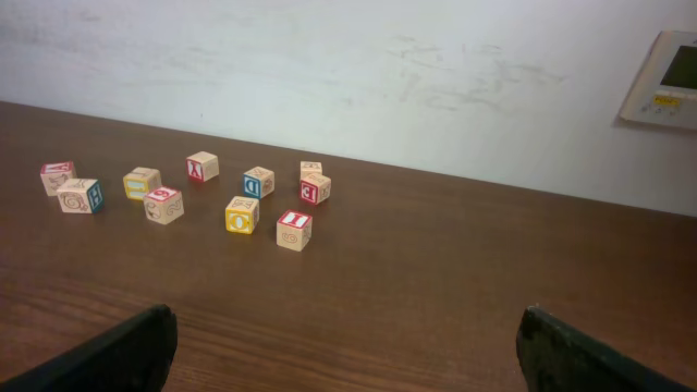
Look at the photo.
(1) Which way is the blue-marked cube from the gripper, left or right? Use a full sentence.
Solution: The blue-marked cube is positioned to the gripper's left.
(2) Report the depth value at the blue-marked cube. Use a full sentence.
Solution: As far as I can tell, the blue-marked cube is 46.4cm from the camera.
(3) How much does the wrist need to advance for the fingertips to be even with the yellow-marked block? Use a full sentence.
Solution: Along the gripper's pointing direction, the yellow-marked block lies ahead of the fingertips by 27.8cm.
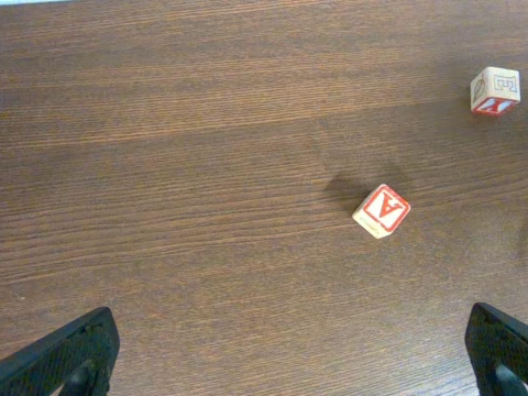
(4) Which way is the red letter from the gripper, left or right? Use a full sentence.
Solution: The red letter is positioned to the gripper's right.
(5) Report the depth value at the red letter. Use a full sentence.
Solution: As far as I can tell, the red letter is 28.0cm from the camera.
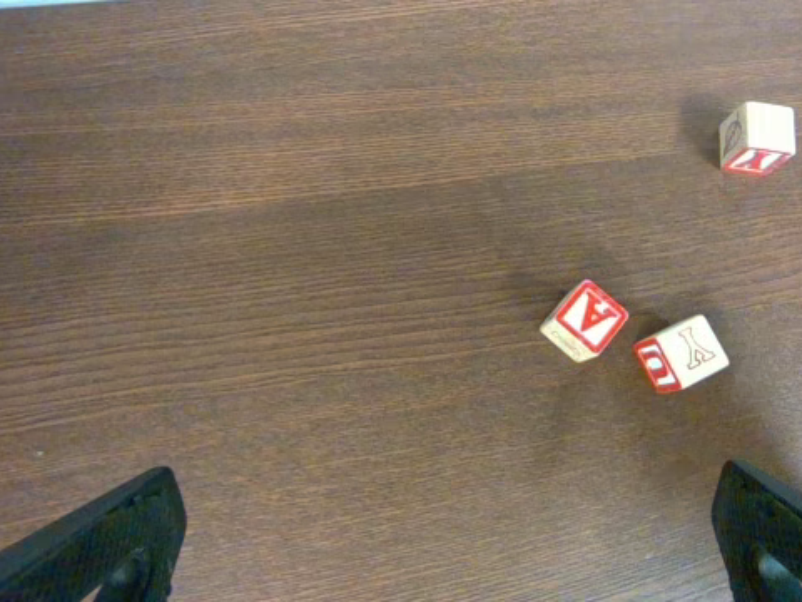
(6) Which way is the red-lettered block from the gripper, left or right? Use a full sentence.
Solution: The red-lettered block is positioned to the gripper's right.
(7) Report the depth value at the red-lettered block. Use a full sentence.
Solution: As far as I can tell, the red-lettered block is 28.0cm from the camera.
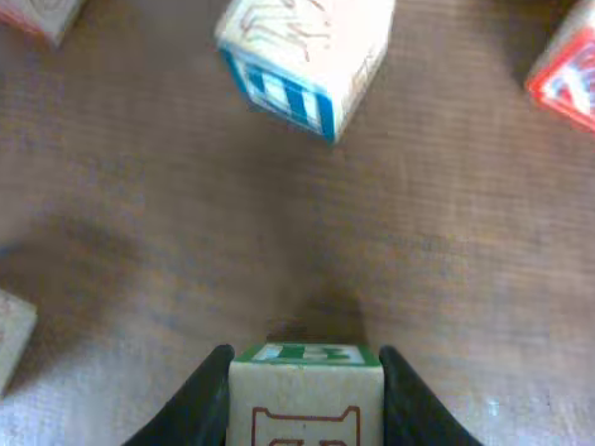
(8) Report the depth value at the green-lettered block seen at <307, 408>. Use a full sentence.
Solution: As far as I can tell, the green-lettered block seen at <307, 408> is 7.5cm from the camera.
